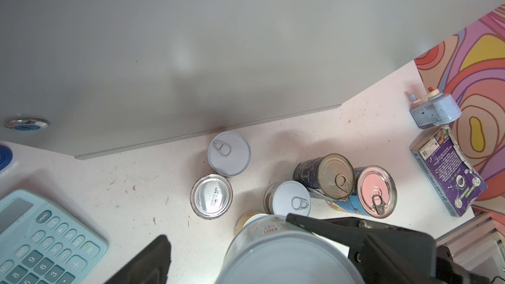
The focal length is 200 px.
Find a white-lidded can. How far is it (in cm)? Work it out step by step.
Position in the image: (229, 153)
Opposite edges: (221, 174), (236, 132)
Span in pixels = sqrt((236 - 221)^2 + (174 - 132)^2) = 45 px
Actual span ≈ 7.4 cm
Depth = focal length * actual span / span in pixels = 200 * 7.4 / 45 = 32.9 cm
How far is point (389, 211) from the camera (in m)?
0.347
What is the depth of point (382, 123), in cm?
53.0
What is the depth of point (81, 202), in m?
0.319
